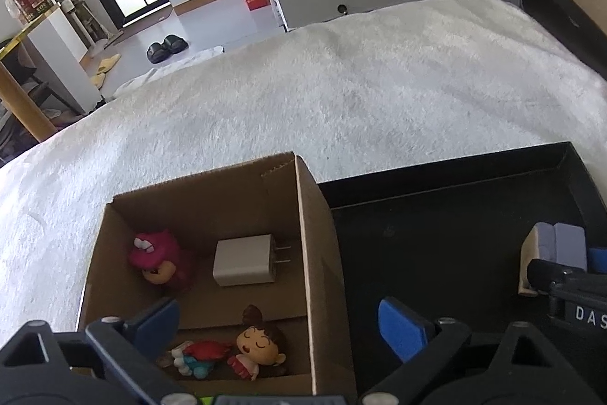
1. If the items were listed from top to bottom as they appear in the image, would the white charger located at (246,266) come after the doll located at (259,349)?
no
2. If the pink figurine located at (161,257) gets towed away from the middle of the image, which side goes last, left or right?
right
